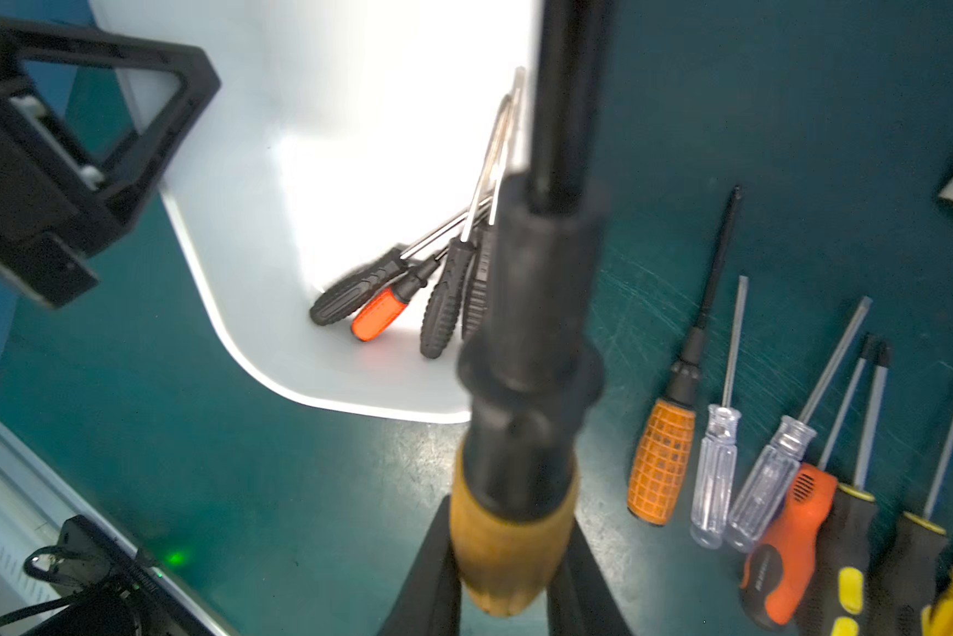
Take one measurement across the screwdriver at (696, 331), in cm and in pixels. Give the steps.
Actual span ≈ 18.4 cm
Edges: (644, 520), (738, 185)
Span in the image = sqrt((738 - 644)^2 + (520 - 185)^2) = 348 px
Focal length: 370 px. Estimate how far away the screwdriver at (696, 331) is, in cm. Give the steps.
Depth = focal length * actual span / span in the image = 370 * 18.4 / 348 = 19.6 cm
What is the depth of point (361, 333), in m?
0.23
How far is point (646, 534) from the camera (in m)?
0.23
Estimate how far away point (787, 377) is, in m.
0.21
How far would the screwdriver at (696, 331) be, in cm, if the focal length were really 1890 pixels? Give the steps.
Depth = focal length * actual span / span in the image = 1890 * 18.4 / 348 = 99.9 cm
